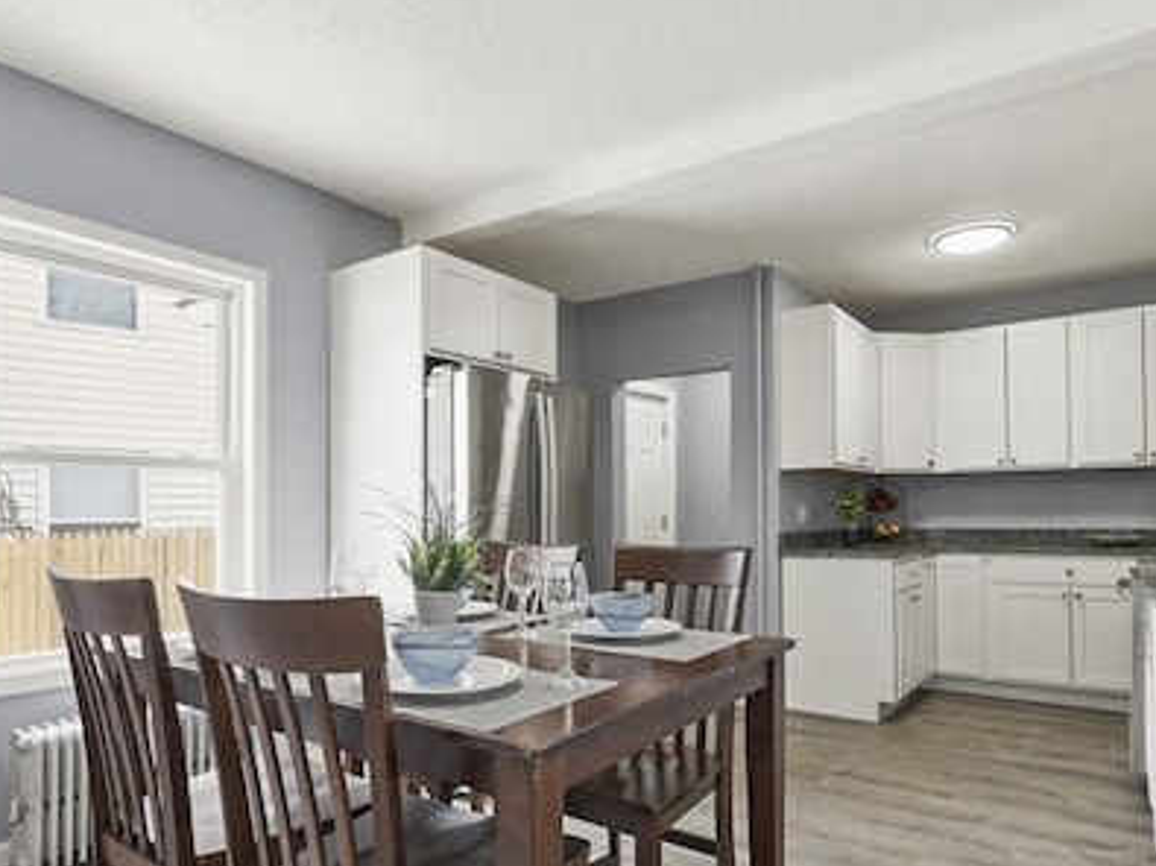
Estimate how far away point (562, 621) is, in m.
1.575
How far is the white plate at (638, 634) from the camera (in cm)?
193.4
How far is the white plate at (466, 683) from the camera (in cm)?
142.7
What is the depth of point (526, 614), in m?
1.727
